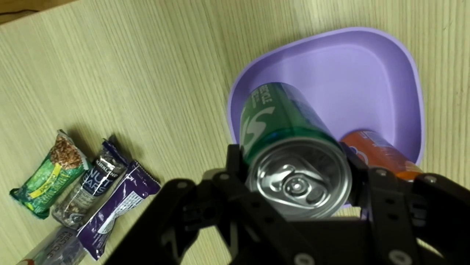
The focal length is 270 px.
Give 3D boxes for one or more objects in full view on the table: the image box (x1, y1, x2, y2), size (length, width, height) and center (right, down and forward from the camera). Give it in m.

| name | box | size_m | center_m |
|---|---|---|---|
| green snack bar | [10, 130, 90, 219] | [0.120, 0.054, 0.026] | [-0.224, 0.053, 0.334] |
| nut bar | [52, 140, 127, 229] | [0.130, 0.039, 0.021] | [-0.180, 0.068, 0.338] |

